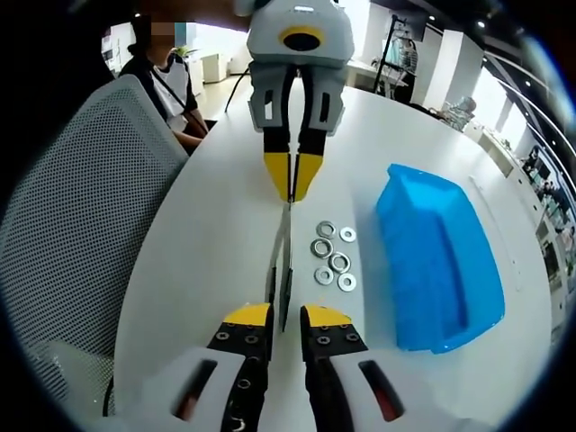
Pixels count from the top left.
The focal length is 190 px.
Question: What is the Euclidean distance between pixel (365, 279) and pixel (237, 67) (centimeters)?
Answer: Approx. 477.1 centimeters

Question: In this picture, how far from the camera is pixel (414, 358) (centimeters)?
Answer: Approx. 10.1 centimeters

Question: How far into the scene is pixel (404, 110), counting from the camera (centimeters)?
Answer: Approx. 49.7 centimeters

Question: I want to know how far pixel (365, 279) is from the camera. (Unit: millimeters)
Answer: Approx. 146 millimeters

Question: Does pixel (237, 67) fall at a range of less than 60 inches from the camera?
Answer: No

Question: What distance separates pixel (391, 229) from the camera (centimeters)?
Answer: Approx. 15.5 centimeters

